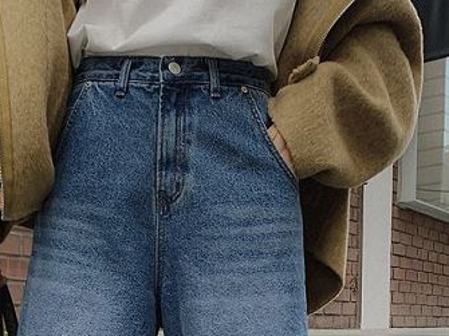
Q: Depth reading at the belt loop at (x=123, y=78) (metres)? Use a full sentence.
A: The distance from the camera to the belt loop at (x=123, y=78) is 1.71 m.
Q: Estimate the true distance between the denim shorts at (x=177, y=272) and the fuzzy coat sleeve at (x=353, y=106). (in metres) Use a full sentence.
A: Going straight from the denim shorts at (x=177, y=272) to the fuzzy coat sleeve at (x=353, y=106) covers 0.34 m.
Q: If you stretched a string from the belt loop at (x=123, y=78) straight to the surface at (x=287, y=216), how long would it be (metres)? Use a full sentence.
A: The vector from the belt loop at (x=123, y=78) to the surface at (x=287, y=216) has a length of 0.30 m.
